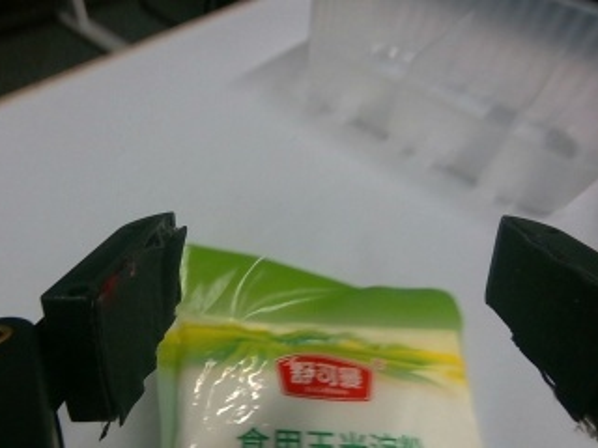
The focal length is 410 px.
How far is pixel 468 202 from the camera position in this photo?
0.913 feet

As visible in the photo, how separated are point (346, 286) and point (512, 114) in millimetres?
262

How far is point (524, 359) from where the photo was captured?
0.683 ft

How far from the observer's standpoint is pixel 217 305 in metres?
0.171

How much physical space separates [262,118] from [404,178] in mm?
116

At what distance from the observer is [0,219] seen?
0.731 ft

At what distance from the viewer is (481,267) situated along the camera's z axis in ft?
0.798

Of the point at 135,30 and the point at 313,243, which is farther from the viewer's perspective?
the point at 135,30

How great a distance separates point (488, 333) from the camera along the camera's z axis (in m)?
0.216

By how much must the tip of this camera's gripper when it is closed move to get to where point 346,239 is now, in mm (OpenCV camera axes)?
(19, 3, 132)

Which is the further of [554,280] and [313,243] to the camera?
[313,243]

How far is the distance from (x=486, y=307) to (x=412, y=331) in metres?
0.061

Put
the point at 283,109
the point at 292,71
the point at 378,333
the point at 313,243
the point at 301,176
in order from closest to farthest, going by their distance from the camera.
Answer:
1. the point at 378,333
2. the point at 313,243
3. the point at 301,176
4. the point at 283,109
5. the point at 292,71

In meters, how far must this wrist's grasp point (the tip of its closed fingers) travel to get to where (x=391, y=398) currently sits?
0.083

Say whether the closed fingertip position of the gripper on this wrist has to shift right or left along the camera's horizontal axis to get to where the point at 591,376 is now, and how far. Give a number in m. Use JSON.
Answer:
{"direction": "right", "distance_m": 0.040}

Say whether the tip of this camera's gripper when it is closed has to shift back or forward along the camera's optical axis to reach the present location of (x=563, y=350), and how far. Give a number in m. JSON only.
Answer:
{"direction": "back", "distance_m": 0.039}

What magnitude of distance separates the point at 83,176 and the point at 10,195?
4.0 centimetres

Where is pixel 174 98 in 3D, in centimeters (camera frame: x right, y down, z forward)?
(-9.8, -9.9, 31.6)

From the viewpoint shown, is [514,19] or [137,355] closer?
[137,355]

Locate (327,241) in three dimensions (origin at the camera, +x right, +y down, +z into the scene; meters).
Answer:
(0.017, 0.011, 0.242)

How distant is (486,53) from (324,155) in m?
0.181

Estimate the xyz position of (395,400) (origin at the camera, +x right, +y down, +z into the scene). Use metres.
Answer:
(0.038, 0.070, 0.160)

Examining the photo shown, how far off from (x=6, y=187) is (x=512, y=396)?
30.1 centimetres

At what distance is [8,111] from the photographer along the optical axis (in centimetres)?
28.2

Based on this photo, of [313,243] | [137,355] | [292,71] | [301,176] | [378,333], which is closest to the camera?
[137,355]

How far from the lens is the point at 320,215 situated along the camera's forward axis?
255 millimetres

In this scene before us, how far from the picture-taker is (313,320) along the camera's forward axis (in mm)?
180
